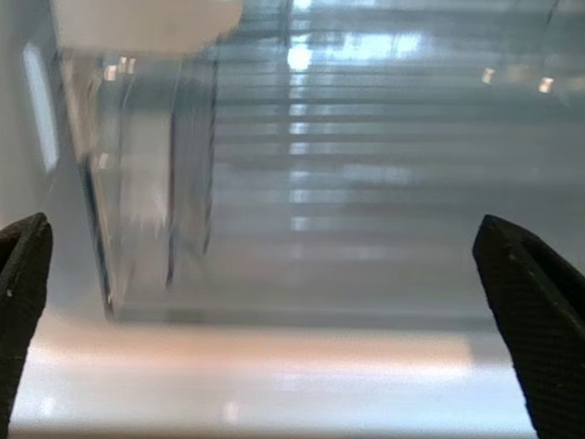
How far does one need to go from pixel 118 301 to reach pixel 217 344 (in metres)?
0.047

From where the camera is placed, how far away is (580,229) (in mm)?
258

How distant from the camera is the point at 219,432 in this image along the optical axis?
0.275 meters

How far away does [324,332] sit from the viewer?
0.268 meters

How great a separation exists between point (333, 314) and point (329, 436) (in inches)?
2.43

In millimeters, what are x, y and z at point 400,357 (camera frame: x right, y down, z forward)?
(46, 60, 268)

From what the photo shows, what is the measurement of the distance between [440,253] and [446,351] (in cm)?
4.7

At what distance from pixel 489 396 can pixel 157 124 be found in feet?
0.621

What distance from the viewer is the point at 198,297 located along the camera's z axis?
257 mm

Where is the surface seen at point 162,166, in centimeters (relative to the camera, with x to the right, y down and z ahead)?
(-4.9, -2.0, 22.1)

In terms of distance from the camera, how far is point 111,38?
0.190 meters

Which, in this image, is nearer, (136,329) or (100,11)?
(100,11)

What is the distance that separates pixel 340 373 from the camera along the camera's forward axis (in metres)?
0.267

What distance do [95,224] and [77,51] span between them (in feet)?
0.227

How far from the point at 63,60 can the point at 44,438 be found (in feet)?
0.561

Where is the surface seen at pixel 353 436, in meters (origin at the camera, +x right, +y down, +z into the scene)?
(0.028, 0.102, 0.283)

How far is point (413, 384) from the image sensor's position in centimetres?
27.3

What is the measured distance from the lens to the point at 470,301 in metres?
0.271

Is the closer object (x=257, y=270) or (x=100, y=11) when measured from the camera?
(x=100, y=11)

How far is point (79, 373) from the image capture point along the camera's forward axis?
25.4 centimetres
